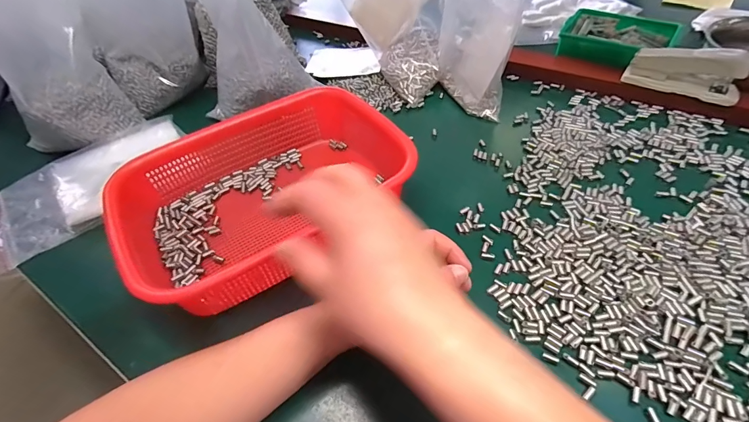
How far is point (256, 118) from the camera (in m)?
0.361
